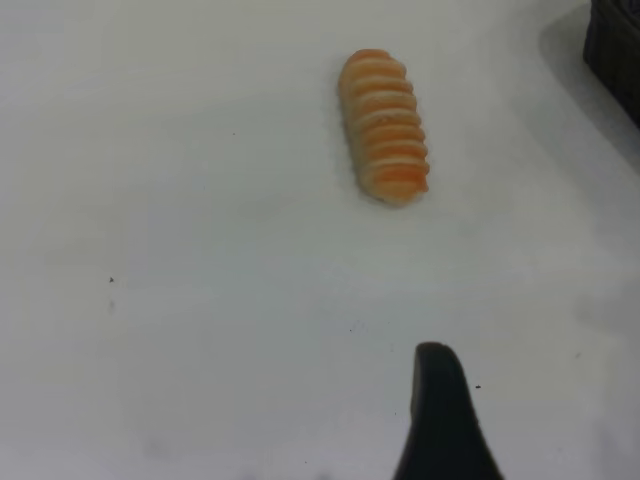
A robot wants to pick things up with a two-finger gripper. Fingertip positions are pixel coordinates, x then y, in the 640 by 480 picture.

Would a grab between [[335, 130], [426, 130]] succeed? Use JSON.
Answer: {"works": true}

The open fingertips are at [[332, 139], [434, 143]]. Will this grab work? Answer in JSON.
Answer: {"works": true}

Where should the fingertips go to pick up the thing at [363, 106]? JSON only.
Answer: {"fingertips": [[336, 135], [426, 126]]}

